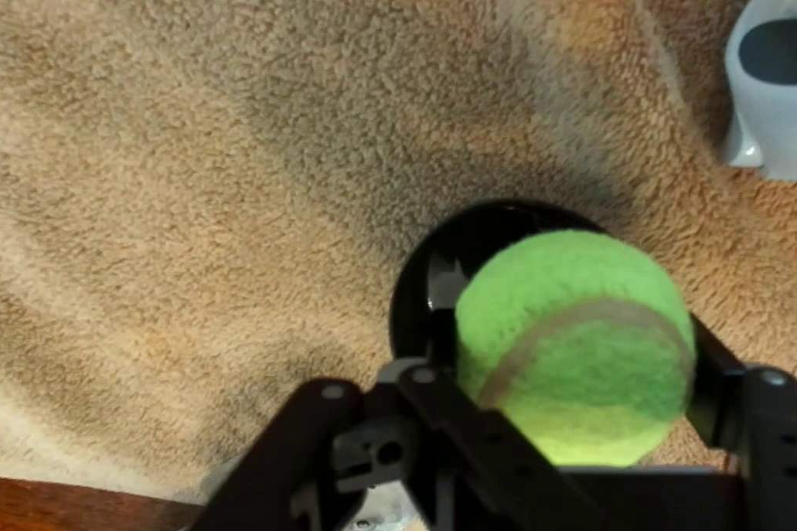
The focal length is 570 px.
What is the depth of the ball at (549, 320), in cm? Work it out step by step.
Physical size ~ 6.1 cm
Edge pixels: (481, 267), (677, 419)
Apparent size = sqrt((677 - 481)**2 + (419 - 267)**2) = 248 px
Distance = focal length * physical size / apparent size = 570 * 6.1 / 248 = 14.0 cm
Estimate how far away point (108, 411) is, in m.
0.218
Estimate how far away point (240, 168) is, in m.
0.188
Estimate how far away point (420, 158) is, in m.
0.189
